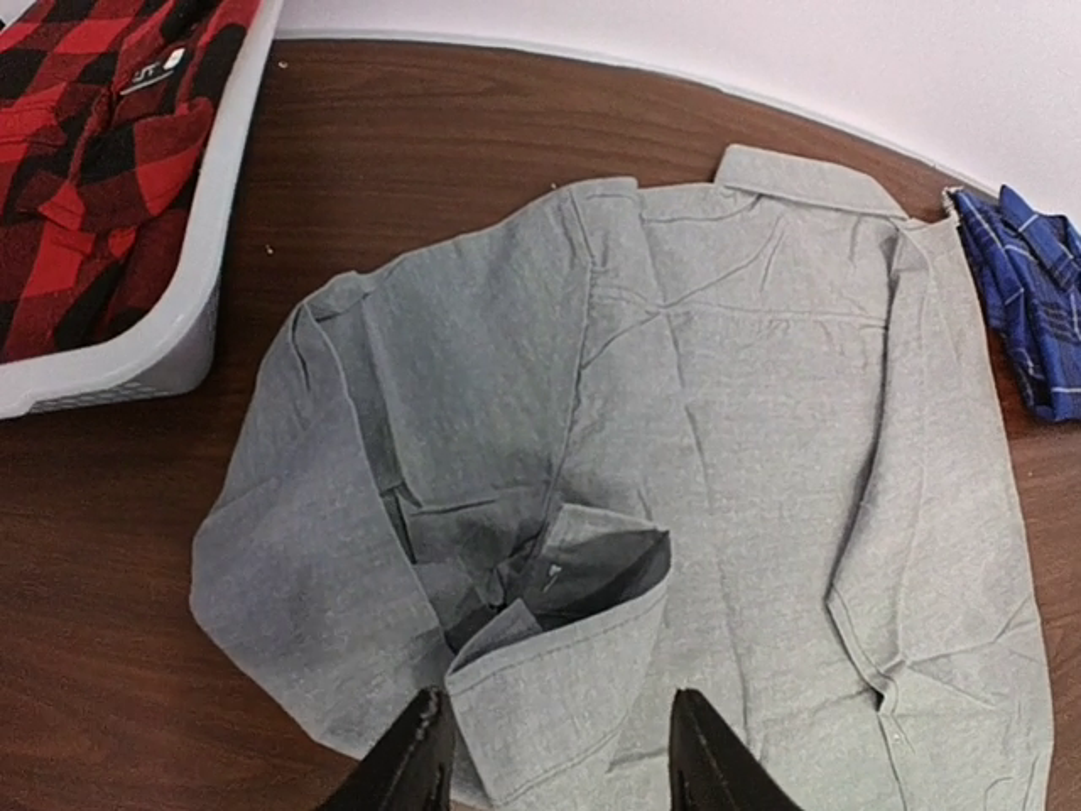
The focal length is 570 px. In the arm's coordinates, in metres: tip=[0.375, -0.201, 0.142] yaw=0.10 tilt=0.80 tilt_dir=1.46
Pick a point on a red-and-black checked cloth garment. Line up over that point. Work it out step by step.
Red-and-black checked cloth garment: at (85, 169)
Where the gripper would land: (511, 679)
Error right in the image ≈ -0.178 m
Error up in the image ≈ 0.160 m
Image right, in the arm's axes = (cos(yaw), sin(yaw)) = (cos(0.10), sin(0.10)) = (0.995, 0.100)
Image up, in the arm's axes = (-sin(yaw), cos(yaw)) = (-0.100, 0.995)
Move = error right × image right + error up × image up = -0.178 × (0.995, 0.100) + 0.160 × (-0.100, 0.995) = (-0.193, 0.141) m
New position = tip + move = (0.375, -0.201) + (-0.193, 0.141) = (0.182, -0.060) m
Length of the move = √((-0.193)² + 0.141²) = 0.239 m
Lined up before moving (within 0.02 m)? 0.239 ≥ 0.02, so no
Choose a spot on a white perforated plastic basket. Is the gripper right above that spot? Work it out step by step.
White perforated plastic basket: at (178, 330)
Where the gripper would land: (511, 679)
Error right in the image ≈ -0.101 m
Error up in the image ≈ 0.086 m
Image right, in the arm's axes = (cos(yaw), sin(yaw)) = (cos(0.10), sin(0.10)) = (0.995, 0.100)
Image up, in the arm's axes = (-sin(yaw), cos(yaw)) = (-0.100, 0.995)
Move = error right × image right + error up × image up = -0.101 × (0.995, 0.100) + 0.086 × (-0.100, 0.995) = (-0.109, 0.075) m
New position = tip + move = (0.375, -0.201) + (-0.109, 0.075) = (0.266, -0.126) m
Length of the move = √((-0.109)² + 0.075²) = 0.132 m
Lined up (within 0.02 m)? 0.132 ≥ 0.02, so no
